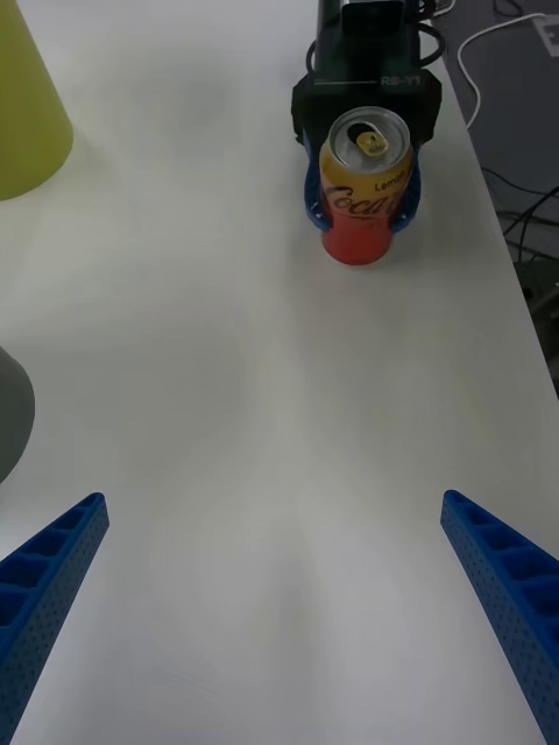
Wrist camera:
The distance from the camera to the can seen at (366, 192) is 0.296 m.
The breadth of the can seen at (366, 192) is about 0.058 m.
